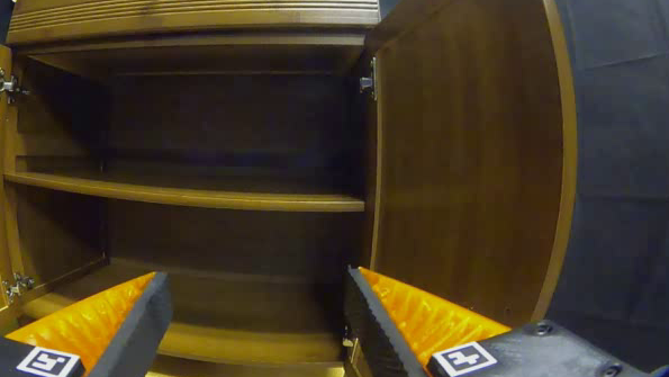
the surface at (473, 303)–the surface at (294, 248) distance: 64 cm
nearest to cam (the surface at (473, 303)|the surface at (8, 215)): the surface at (473, 303)
further back: the surface at (59, 123) or the surface at (294, 248): the surface at (294, 248)
the surface at (65, 57) vs the surface at (552, 225) closest: the surface at (552, 225)
the surface at (330, 51) range from camera: 47 cm
dist the surface at (65, 57) to the surface at (552, 225): 67 cm
